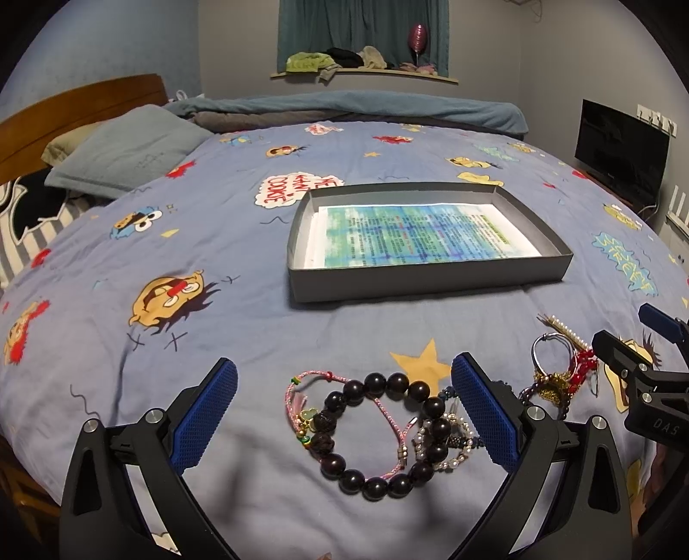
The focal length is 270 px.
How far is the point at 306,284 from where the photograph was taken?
0.22 metres

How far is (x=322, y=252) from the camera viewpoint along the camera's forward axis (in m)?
0.29

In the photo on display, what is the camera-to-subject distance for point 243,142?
30.04 inches

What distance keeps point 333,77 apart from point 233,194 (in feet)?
6.67

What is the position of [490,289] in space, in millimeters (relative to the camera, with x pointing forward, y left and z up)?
(225, -139, -4)

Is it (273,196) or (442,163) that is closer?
(273,196)

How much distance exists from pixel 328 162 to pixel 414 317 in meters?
0.46

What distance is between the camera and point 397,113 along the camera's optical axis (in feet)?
3.28

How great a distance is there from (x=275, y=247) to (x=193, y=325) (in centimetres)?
13.5

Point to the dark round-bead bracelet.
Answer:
(379, 435)

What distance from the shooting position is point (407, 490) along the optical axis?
0.12 metres

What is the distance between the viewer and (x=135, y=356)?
0.17 m

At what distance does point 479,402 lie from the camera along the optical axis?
80 mm

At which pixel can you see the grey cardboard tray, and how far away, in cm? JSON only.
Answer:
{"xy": [431, 279], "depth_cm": 21.5}

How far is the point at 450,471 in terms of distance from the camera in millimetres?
127

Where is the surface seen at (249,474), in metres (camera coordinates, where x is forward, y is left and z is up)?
(0.126, 0.059, -0.117)

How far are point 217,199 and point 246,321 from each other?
313 millimetres

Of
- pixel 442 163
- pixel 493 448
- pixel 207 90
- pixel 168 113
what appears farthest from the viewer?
pixel 207 90

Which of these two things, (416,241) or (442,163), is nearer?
(416,241)
